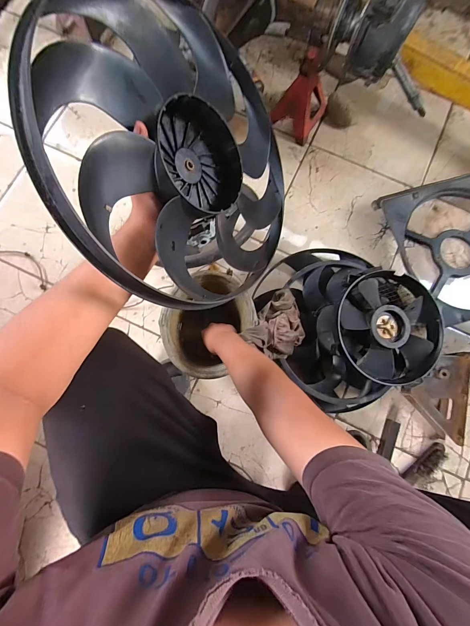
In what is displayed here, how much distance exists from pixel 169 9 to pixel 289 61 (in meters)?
0.896

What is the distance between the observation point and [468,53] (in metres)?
0.999

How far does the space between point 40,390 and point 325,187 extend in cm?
94.5

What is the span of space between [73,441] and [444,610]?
1.276 feet

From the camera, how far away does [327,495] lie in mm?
310

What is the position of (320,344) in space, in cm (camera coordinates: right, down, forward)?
(23.4, 8.5, 79.1)

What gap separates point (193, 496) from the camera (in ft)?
1.360

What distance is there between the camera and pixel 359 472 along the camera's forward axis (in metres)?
0.310

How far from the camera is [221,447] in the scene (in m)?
0.782

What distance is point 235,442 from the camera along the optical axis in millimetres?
790

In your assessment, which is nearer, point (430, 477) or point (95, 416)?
point (95, 416)

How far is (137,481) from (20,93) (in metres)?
0.454

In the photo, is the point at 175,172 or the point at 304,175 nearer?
the point at 175,172

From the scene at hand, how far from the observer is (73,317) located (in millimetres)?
326

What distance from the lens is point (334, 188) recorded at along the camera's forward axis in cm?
94.0

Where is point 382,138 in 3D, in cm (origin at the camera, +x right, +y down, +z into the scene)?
(48.9, -57.7, 95.3)

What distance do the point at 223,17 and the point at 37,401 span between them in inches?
34.56

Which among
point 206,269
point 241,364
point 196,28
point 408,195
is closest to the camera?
point 196,28

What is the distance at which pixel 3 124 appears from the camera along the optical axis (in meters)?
0.910

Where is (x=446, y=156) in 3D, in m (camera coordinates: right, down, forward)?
(0.707, -0.523, 0.962)

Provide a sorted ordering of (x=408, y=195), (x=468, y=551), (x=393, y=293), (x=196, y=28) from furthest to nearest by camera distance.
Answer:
1. (x=408, y=195)
2. (x=393, y=293)
3. (x=196, y=28)
4. (x=468, y=551)

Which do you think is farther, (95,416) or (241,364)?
(241,364)

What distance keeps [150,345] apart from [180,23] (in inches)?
26.82
